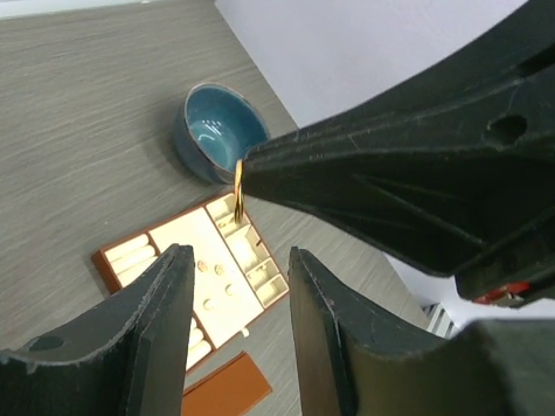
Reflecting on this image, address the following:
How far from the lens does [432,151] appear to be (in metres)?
0.121

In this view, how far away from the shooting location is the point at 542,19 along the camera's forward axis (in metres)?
0.117

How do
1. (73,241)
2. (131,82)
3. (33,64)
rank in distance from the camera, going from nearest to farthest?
(73,241), (33,64), (131,82)

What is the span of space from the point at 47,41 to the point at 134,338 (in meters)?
0.570

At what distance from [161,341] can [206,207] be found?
48.2 centimetres

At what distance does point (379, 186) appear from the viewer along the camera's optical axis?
14.0 centimetres

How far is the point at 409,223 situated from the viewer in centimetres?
15.4

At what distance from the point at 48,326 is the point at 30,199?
12.9cm

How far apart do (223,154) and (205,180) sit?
5.1 cm

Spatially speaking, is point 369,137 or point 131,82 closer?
point 369,137

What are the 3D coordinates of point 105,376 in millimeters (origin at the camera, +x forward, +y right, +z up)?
(56, -21, -21)

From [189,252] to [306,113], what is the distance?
0.737 metres

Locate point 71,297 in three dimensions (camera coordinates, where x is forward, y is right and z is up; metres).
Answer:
(0.435, -0.200, -0.087)

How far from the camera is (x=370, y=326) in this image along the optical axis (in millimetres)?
84

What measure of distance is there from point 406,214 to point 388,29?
647 millimetres

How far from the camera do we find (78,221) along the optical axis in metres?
0.471

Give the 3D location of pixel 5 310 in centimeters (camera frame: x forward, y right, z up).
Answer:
(39.2, -24.1, -9.1)

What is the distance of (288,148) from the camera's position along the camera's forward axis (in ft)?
0.471

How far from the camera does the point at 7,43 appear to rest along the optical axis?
49.6 centimetres

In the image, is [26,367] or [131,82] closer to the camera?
[26,367]

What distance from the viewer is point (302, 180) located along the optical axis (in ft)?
0.469

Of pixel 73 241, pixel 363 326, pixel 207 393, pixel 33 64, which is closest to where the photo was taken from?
pixel 363 326

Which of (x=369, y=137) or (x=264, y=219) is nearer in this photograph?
(x=369, y=137)
